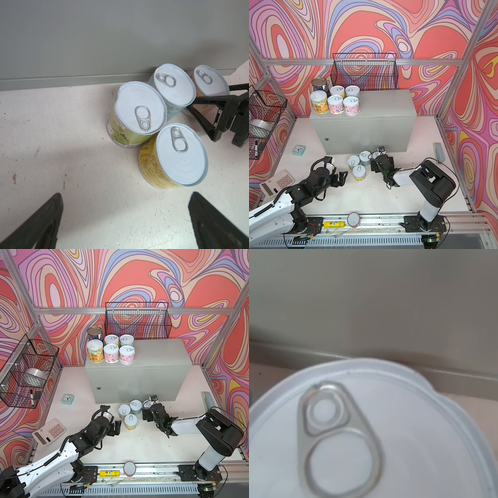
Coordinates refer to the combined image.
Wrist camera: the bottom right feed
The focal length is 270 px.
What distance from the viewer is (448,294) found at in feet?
0.284

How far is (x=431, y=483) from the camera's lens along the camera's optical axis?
6.9cm

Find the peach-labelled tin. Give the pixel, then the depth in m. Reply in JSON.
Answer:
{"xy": [352, 486], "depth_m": 0.070}

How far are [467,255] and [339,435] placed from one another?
5.7 cm

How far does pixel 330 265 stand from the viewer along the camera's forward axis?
8.6cm

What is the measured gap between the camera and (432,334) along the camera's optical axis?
10.7 centimetres

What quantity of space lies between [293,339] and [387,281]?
0.063m

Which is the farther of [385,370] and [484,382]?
[484,382]

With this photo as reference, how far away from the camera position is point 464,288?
3.30 inches

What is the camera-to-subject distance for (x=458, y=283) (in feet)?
0.270

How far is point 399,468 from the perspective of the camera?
0.234 feet

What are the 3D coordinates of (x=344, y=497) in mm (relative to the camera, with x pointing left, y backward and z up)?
(8, -69, -29)

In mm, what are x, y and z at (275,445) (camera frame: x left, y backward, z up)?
(27, -76, -19)

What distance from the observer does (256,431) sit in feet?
0.254

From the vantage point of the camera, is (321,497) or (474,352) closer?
(321,497)

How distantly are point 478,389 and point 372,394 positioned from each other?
75 mm

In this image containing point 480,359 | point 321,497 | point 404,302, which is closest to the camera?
point 321,497

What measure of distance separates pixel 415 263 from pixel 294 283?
43 mm
